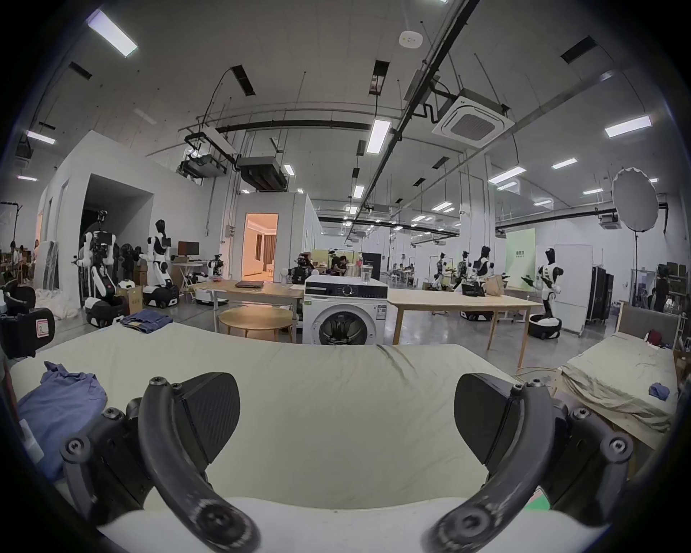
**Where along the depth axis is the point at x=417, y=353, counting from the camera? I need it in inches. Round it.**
It's roughly 35in from the lens.

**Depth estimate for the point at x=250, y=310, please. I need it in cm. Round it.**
Roughly 196cm.

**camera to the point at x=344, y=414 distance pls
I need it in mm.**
It's 477mm away.

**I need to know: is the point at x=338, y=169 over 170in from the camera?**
yes

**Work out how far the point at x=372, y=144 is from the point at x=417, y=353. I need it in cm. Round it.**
About 402cm, straight-line.

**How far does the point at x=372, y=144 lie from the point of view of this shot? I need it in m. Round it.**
Maybe 3.55m.

